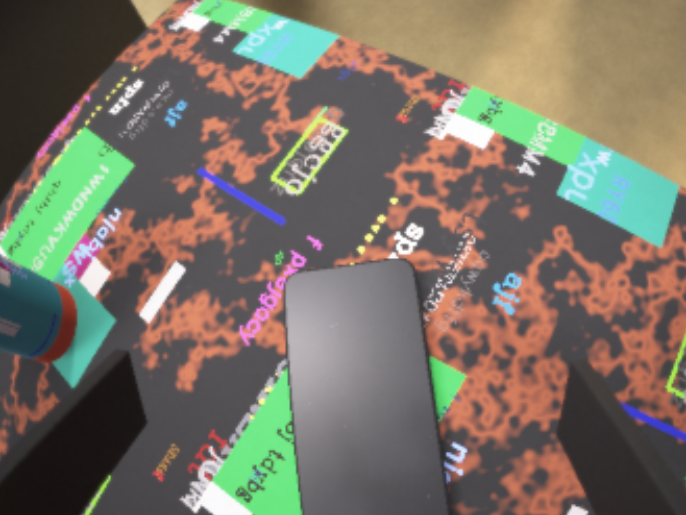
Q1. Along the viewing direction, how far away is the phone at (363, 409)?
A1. 21.0 centimeters

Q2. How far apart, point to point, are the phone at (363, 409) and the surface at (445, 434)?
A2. 4.1 centimeters

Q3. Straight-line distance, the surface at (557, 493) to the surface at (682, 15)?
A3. 154.5 centimeters

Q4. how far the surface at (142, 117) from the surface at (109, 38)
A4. 29.2 centimeters

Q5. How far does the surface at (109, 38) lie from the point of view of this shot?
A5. 49.3 centimeters

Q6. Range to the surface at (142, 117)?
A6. 31.1 centimeters

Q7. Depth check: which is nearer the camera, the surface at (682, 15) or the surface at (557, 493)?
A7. the surface at (557, 493)

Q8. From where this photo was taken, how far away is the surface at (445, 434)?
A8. 20.6 centimeters

